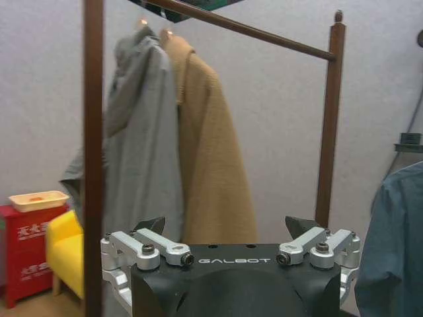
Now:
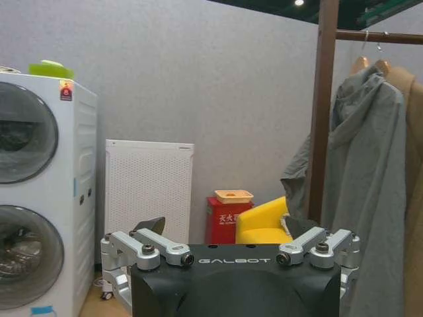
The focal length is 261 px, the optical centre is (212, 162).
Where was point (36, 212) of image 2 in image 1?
out of view
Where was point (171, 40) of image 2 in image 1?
[45, 15]
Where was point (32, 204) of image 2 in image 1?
out of view
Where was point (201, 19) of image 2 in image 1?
out of view
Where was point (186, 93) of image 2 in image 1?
[68, 79]
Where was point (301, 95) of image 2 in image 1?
hidden
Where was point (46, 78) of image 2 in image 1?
out of view
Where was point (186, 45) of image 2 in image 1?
[65, 23]
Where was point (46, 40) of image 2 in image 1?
out of view
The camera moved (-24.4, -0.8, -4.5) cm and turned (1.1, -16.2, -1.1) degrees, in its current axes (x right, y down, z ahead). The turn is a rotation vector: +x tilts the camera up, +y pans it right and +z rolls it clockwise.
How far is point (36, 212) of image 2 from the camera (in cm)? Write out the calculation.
Same point in image 1: out of view, so can't triangulate
Depth ≈ 123.9 cm
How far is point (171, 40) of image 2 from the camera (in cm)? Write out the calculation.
Same point in image 1: (45, 15)
Lens distortion: small
With the camera's turn undone = (45, 15) rotated by (-1.1, 16.2, 1.1) degrees = (138, 37)
Disparity in x = 138 - 171 = -33 px
Pixels from centre = 138 - 212 = -74 px
Depth = (focal length · move right - pixels from centre · move ahead) / disparity = (261 · (-24.4) - (-74) · (-4.5)) / (-33) = (-6368.4 - 333) / (-33) = -6701.4 / (-33) = 203.1 cm
